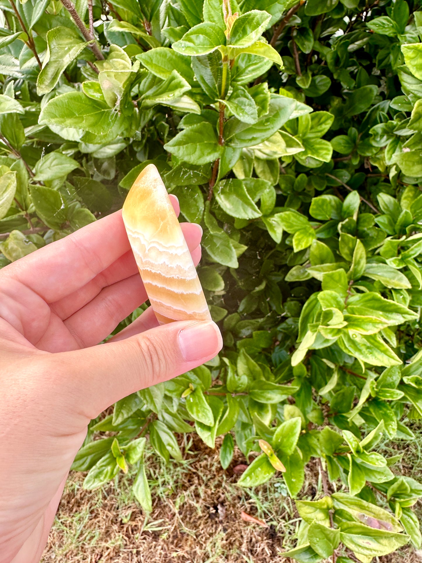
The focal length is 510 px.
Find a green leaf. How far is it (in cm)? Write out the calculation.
Position in the image: (78, 113)
Edge pixels: (43, 108), (116, 118)
Size in pixels = sqrt((116 - 43)^2 + (118 - 108)^2) = 74 px
Physical size ≈ 4.6 cm
Distance = focal length * physical size / size in pixels = 510 * 4.6 / 74 = 31.7 cm
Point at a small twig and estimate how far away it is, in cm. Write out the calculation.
Position in the image: (351, 190)
Edge pixels: (326, 172), (380, 212)
Size in pixels = sqrt((380 - 326)^2 + (212 - 172)^2) = 67 px
Physical size ≈ 6.5 cm
Distance = focal length * physical size / size in pixels = 510 * 6.5 / 67 = 49.5 cm
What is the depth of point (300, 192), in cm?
51.4
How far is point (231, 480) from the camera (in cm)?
64.7
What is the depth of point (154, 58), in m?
0.32
